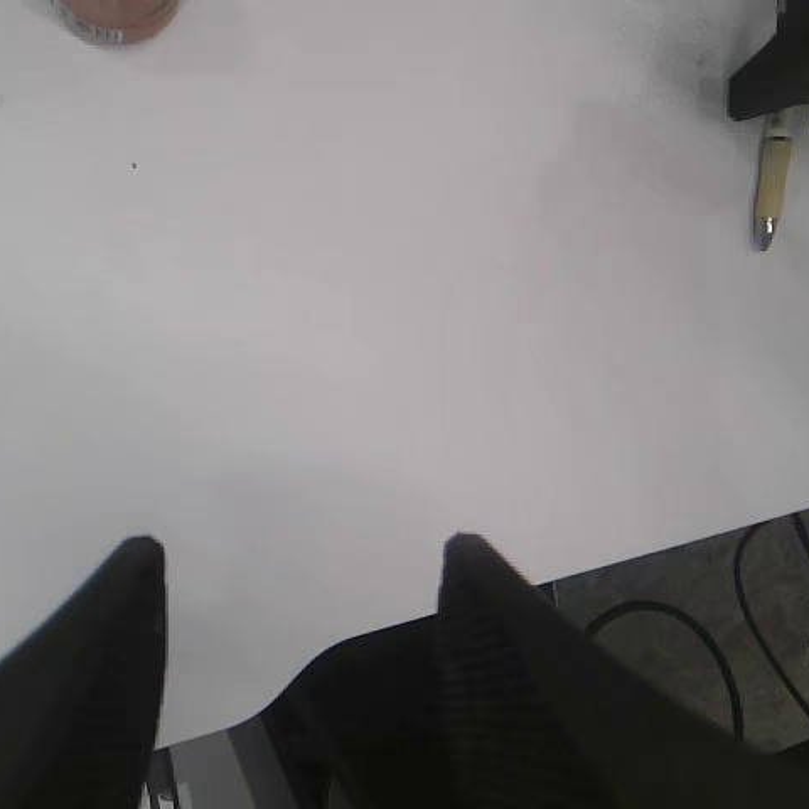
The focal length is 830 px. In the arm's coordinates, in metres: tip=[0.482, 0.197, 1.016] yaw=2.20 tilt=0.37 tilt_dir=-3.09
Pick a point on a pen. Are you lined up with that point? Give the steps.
Pen: pixel (777, 144)
Going straight down, the gripper lands at: (180, 414)
Offset right in the picture ≈ 0.289 m
Offset up in the picture ≈ 0.130 m
Picture right, in the arm's axes = (cos(yaw), sin(yaw)) = (cos(2.20), sin(2.20)) = (-0.589, 0.808)
Picture up, in the arm's axes = (-sin(yaw), cos(yaw)) = (-0.808, -0.589)
Move = offset right × picture right + offset up × picture up = 0.289 × (-0.589, 0.808) + 0.130 × (-0.808, -0.589) = (-0.275, 0.157) m
Goal = tip + move = (0.482, 0.197) + (-0.275, 0.157) = (0.207, 0.354) m
Distance to move = √((-0.275)² + 0.157²) = 0.317 m
Lined up (within 0.02 m)? 0.317 ≥ 0.02, so no
